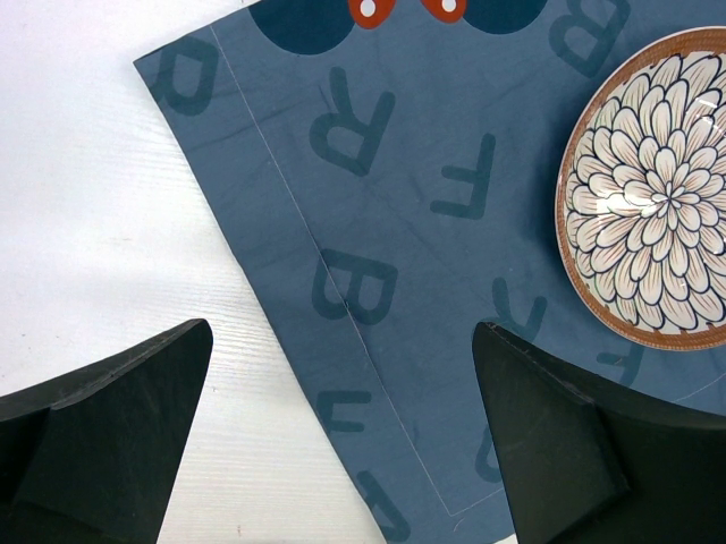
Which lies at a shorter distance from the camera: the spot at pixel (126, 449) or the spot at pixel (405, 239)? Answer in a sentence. I'd say the spot at pixel (126, 449).
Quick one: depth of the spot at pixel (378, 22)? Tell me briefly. Estimated at 27.3 cm.
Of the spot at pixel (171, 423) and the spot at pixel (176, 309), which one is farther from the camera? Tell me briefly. The spot at pixel (176, 309).
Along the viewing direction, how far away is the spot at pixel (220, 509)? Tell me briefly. Roughly 31.4 cm.
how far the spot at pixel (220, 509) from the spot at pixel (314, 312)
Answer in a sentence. I'd say 16.0 cm.
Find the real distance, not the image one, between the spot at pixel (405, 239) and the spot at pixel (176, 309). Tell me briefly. Best guess: 15.7 cm.
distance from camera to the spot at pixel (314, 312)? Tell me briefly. 29.7 cm from the camera.
